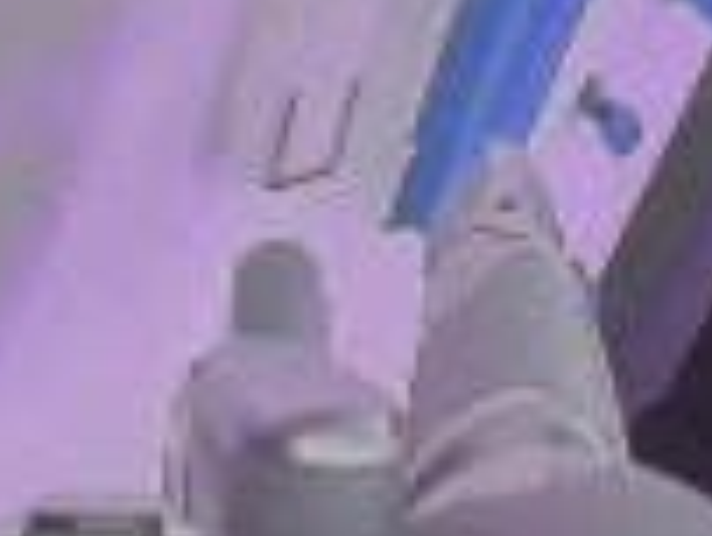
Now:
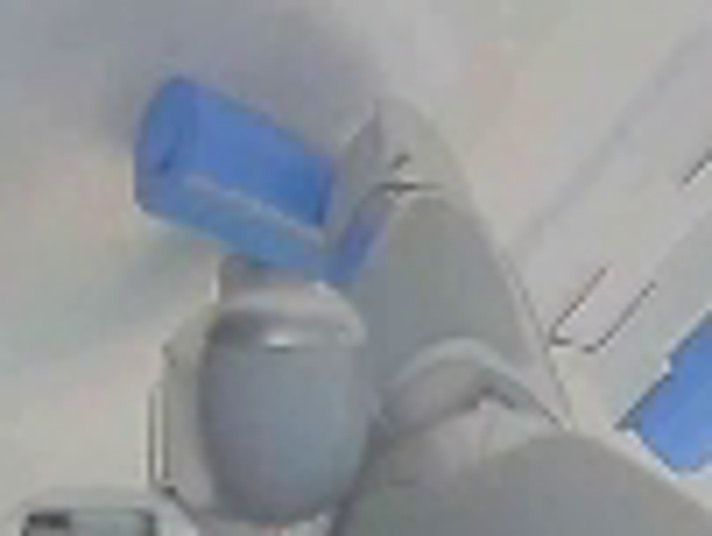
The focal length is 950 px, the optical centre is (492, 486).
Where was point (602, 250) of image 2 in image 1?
[291, 75]
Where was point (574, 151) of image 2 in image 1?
out of view
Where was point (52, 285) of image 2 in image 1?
out of view
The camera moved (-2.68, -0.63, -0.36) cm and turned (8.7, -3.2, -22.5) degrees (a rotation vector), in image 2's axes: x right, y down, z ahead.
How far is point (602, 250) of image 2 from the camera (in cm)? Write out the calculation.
Same point in image 1: (291, 75)
Lens distortion: too large to triangulate
Depth ~ 17.2 cm
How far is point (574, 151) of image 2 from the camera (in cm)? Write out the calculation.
Same point in image 1: out of view, so can't triangulate
Depth ~ 15.6 cm
